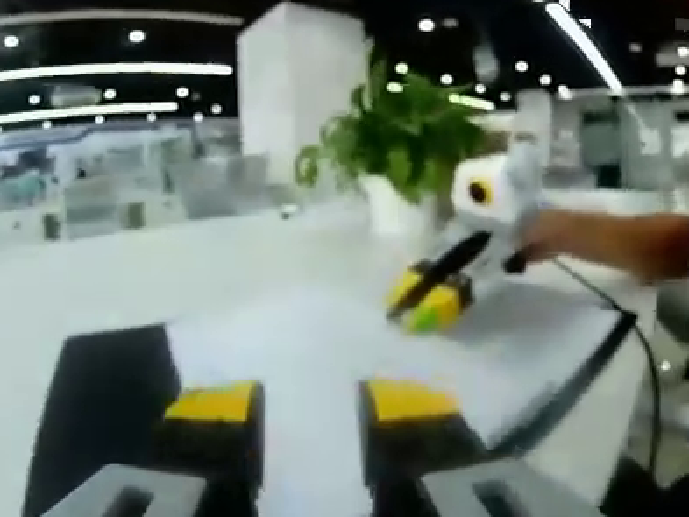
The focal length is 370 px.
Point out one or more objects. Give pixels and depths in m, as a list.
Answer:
- black cover [107,391]: 0.229 m
- plant [405,135]: 0.625 m

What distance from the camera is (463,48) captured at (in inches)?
161.37

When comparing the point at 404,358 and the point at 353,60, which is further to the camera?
the point at 353,60

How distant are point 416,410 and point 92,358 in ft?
1.011

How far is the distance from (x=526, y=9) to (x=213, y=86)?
446.0 centimetres

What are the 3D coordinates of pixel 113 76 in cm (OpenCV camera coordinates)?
(-318.2, -244.9, 396.8)

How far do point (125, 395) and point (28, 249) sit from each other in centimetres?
82.7

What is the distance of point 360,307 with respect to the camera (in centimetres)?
40.5

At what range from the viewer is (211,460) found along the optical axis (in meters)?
0.069

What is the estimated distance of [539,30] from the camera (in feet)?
11.406

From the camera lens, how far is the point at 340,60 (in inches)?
136.87

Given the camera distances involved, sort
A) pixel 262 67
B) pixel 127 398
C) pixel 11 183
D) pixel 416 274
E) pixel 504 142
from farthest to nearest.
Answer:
pixel 11 183 > pixel 262 67 > pixel 504 142 > pixel 416 274 > pixel 127 398

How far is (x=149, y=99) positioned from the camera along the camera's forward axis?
4668 mm

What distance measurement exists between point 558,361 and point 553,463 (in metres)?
0.111

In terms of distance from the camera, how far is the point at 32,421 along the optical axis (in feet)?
0.565

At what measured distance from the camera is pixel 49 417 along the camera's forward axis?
182mm

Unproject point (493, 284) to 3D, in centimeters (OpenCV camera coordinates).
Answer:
(18.5, 3.6, 43.8)

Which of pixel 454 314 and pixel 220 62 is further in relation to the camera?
pixel 220 62
